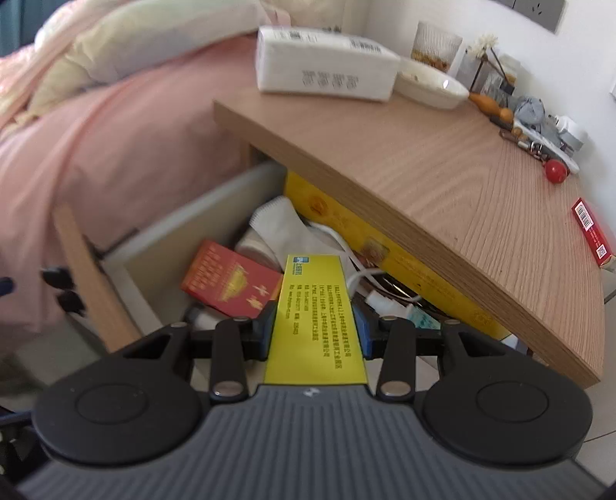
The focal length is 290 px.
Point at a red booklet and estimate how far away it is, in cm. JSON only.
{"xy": [231, 281], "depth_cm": 24.7}
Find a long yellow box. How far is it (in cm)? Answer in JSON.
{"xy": [404, 265], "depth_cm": 26.0}
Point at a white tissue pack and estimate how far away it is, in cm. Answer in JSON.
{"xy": [323, 65], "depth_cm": 23.4}
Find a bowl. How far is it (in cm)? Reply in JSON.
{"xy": [427, 89], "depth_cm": 29.1}
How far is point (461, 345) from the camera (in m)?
0.07
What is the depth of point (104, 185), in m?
0.25
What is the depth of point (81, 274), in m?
0.14
